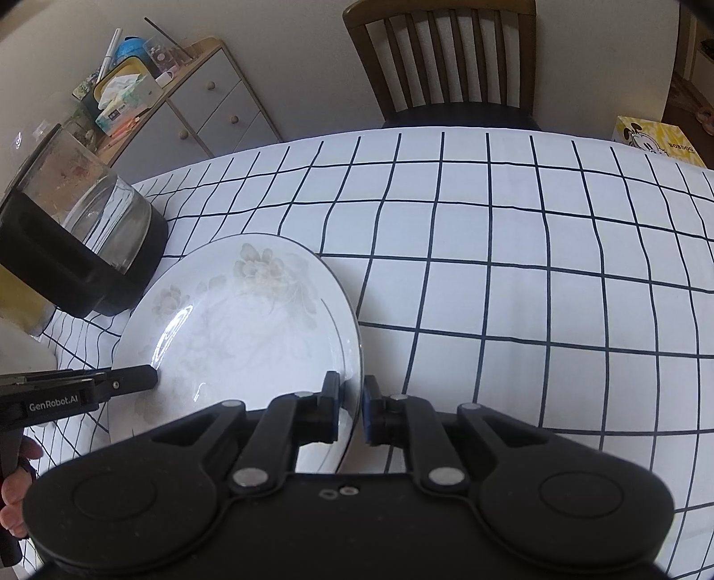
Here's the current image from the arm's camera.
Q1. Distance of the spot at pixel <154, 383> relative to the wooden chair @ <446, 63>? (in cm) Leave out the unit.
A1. 91.1

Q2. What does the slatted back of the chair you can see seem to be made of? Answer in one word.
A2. Wood

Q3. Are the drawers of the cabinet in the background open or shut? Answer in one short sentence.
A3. The cabinet's drawers are shut.

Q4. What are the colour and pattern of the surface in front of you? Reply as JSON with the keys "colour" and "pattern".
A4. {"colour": "white with black lines", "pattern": "grid"}

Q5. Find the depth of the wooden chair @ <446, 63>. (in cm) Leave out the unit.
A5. 66.4

